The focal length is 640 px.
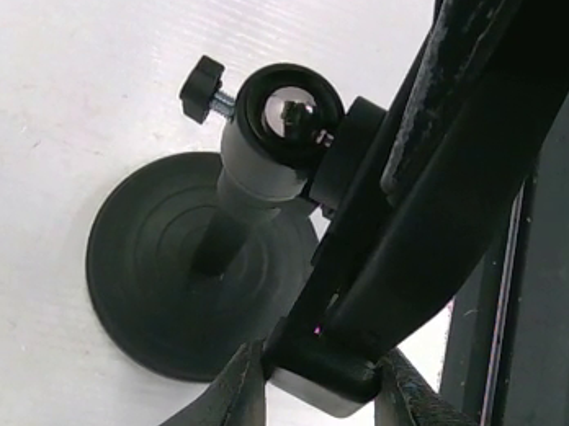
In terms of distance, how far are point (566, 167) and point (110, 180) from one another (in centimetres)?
26.3

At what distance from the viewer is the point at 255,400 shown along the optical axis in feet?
0.343

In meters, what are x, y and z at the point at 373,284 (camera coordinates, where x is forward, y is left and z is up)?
(0.117, -0.016, -0.013)

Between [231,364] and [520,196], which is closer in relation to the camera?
[231,364]

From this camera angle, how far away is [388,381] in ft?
0.391

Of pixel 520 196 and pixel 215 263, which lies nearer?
pixel 215 263

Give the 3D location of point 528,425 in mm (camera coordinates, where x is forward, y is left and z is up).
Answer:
(328, -132, -114)

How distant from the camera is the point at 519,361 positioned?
1.109 ft

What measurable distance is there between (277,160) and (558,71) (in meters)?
0.078

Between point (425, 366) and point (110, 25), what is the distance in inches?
9.40

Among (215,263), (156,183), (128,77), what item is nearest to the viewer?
(215,263)

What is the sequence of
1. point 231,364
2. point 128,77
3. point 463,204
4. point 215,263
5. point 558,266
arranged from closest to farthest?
1. point 463,204
2. point 231,364
3. point 215,263
4. point 128,77
5. point 558,266

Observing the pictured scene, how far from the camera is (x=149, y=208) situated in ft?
1.017

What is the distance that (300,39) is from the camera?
36.7 cm

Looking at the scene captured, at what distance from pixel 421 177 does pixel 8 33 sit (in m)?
0.285

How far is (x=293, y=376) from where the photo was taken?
132 mm

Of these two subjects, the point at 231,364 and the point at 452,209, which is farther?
the point at 231,364

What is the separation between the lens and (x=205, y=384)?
0.301m

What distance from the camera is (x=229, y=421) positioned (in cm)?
9.5

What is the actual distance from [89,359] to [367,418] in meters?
0.137

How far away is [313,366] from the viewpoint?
0.429ft

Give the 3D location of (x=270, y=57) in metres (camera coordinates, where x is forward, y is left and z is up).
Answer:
(0.359, 0.007, 0.083)

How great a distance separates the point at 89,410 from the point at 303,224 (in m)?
0.135
